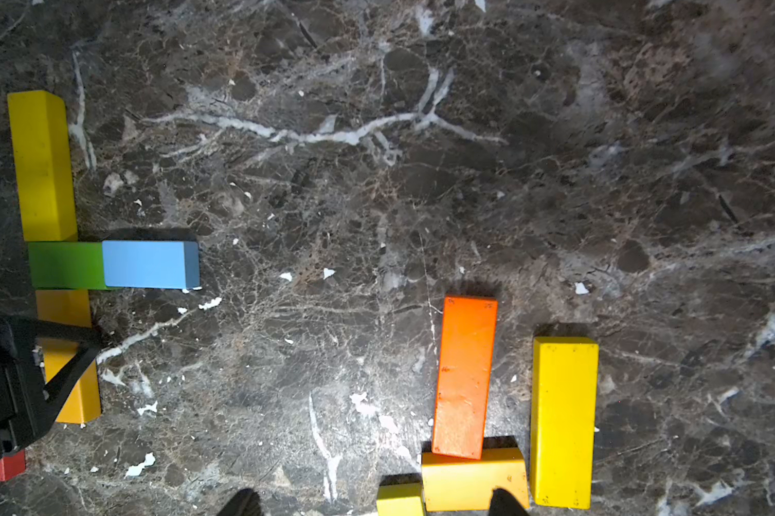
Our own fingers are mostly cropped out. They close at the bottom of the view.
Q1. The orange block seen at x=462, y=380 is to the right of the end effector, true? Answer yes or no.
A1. Yes

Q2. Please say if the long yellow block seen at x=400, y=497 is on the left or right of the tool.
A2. Right

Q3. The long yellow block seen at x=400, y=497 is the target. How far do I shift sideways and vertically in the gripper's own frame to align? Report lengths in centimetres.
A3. 1.8 cm to the right and 11.1 cm down

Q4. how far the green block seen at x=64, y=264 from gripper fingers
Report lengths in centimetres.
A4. 26.2 cm

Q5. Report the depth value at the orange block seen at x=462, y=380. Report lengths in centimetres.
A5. 20.1 cm

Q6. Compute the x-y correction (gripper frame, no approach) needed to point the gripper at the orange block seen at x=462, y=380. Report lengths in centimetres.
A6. 5.2 cm to the right and 4.0 cm down

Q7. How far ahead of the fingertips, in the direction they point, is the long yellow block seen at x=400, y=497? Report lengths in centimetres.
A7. 8.1 cm

